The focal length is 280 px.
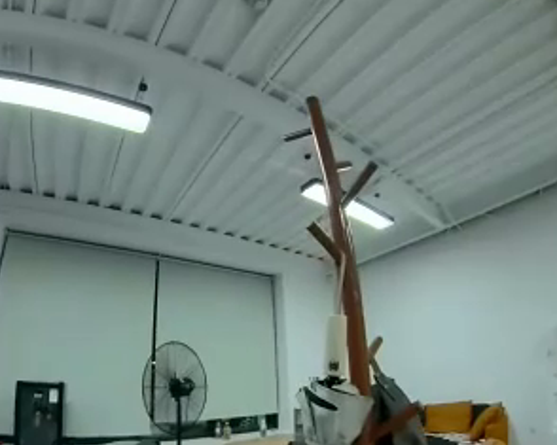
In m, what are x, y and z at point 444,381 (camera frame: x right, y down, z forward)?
(1.943, 1.633, 2.740)

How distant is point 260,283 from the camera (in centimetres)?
388.6

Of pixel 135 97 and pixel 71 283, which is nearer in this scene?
pixel 135 97

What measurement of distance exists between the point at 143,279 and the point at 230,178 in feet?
4.821

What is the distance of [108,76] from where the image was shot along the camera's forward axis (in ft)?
5.266

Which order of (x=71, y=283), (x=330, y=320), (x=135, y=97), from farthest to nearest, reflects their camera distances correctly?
1. (x=71, y=283)
2. (x=135, y=97)
3. (x=330, y=320)

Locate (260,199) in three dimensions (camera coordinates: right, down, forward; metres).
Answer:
(-0.181, -0.237, 3.028)

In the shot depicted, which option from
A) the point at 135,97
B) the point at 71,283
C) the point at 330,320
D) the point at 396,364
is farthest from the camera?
the point at 396,364

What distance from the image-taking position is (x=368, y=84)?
1.953 m

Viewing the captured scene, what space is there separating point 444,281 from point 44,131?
417.3cm

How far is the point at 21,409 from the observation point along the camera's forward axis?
3.977 feet

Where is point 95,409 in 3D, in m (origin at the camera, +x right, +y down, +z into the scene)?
(-1.704, 1.701, 1.927)

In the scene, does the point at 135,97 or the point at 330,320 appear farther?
the point at 135,97

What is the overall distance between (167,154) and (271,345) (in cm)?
264.1

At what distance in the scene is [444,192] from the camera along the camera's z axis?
305.7 centimetres

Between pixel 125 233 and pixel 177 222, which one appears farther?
pixel 177 222

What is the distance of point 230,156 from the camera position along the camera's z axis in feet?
7.977

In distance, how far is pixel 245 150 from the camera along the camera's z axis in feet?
7.861

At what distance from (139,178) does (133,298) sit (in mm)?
1273

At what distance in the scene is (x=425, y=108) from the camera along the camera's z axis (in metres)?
2.123

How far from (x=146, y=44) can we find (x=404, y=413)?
1949mm

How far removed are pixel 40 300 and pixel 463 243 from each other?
459.7cm

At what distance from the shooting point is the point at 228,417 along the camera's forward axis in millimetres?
2716
